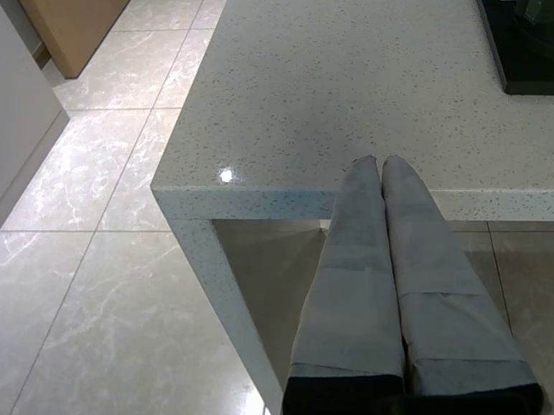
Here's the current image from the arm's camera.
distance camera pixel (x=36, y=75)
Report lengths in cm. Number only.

199.7

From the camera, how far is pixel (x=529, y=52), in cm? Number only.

45.5

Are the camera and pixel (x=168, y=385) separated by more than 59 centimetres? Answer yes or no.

Yes.

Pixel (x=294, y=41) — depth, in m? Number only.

0.543

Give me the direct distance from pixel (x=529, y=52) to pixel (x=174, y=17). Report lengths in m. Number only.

2.538

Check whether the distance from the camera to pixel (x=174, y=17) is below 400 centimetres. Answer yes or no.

Yes.

